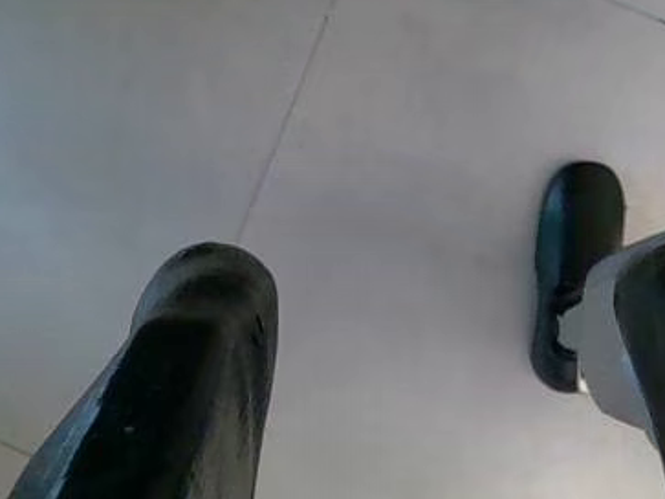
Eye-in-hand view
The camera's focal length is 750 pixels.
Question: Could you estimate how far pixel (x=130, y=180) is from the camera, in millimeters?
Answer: 658

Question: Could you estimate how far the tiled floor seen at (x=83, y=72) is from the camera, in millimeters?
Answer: 655

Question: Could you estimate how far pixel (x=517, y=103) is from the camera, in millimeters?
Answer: 597

